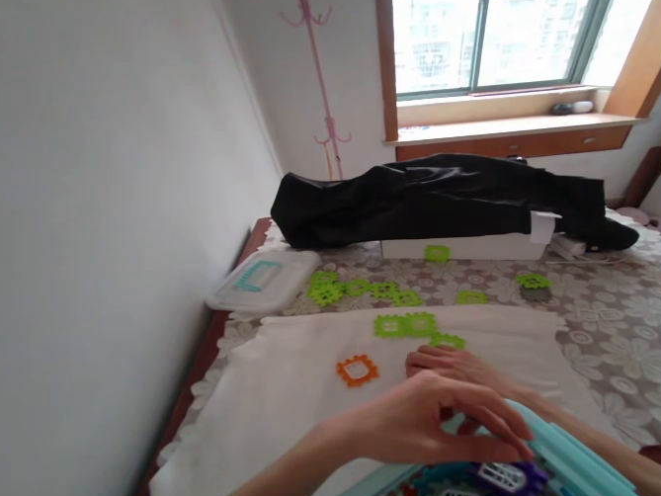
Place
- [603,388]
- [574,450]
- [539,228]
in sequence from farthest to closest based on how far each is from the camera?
[539,228]
[603,388]
[574,450]

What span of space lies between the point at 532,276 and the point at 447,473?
0.481 meters

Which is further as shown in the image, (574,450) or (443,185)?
(443,185)

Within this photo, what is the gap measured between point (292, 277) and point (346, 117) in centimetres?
125.6

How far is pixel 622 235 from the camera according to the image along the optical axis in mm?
599

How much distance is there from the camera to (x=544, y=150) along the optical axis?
1839mm

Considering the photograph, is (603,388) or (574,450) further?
(603,388)

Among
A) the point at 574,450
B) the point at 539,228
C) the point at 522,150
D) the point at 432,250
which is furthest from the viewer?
the point at 522,150

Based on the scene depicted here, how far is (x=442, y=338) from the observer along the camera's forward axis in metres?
0.473

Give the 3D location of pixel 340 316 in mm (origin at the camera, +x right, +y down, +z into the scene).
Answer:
(19, 159, 535)

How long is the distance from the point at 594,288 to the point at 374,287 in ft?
1.369

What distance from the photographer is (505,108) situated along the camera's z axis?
1.979m

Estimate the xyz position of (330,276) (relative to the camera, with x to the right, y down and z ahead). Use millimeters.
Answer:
(4, 84, 684)

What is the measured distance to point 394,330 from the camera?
499mm

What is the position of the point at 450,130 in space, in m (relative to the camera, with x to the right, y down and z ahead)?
(0.793, -1.011, 2.027)

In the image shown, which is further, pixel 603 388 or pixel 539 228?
pixel 539 228

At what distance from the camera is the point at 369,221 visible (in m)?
0.646

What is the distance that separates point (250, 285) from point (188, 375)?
0.244 m

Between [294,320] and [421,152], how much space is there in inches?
68.99

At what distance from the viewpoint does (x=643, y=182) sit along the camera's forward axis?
203.2cm

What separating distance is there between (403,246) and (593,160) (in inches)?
76.02

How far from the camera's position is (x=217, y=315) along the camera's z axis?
63.5cm

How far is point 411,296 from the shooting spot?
0.578 m
